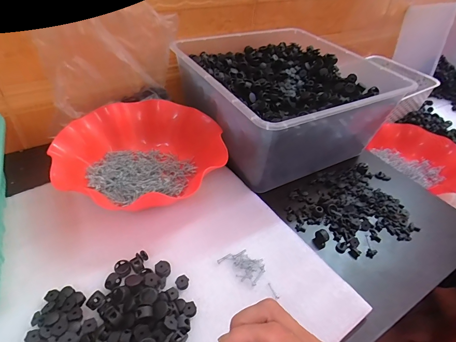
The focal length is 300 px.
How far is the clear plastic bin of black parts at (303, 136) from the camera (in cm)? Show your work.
Endpoints: (181, 85), (417, 85)
Actual size ≈ 41.5 cm
Apparent size = 417 − 181 = 236 px
Distance = focal length × actual size ÷ apparent size = 300 × 41.5 ÷ 236 = 52.8 cm
